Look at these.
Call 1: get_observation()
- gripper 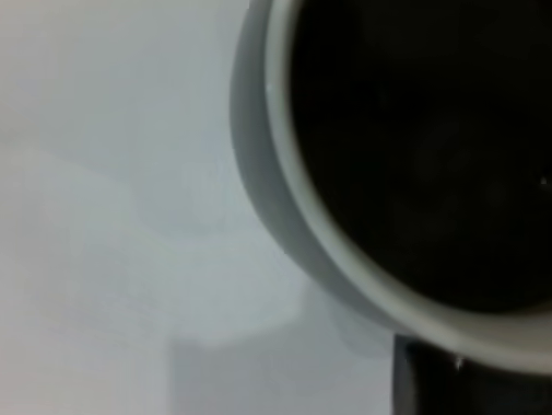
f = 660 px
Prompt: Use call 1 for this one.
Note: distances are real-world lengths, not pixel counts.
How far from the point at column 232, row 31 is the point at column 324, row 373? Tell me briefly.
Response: Just about 10.7 cm.

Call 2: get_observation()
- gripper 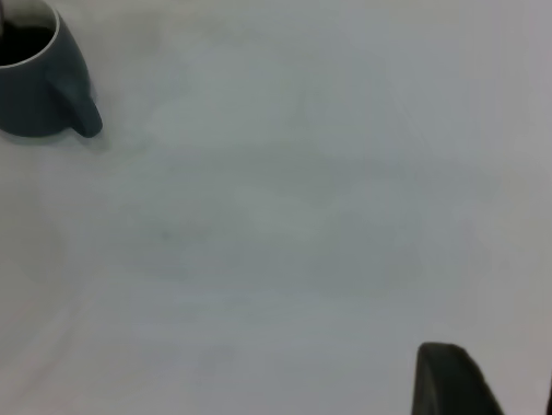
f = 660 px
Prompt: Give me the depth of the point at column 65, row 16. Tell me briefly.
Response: That's 63.6 cm.

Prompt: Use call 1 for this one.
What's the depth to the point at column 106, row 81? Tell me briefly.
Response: It's roughly 19.6 cm from the lens.

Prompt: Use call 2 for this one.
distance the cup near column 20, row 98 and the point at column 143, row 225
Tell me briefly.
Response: Just about 13.8 cm.

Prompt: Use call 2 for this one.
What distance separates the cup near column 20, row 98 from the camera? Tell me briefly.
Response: Somewhere near 51.6 cm.

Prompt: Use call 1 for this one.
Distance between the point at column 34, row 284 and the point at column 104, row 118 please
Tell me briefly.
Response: That's roughly 5.4 cm.

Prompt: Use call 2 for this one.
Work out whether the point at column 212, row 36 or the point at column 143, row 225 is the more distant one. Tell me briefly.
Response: The point at column 212, row 36.

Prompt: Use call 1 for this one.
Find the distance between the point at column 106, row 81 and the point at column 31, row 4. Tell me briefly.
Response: Close to 3.1 cm.

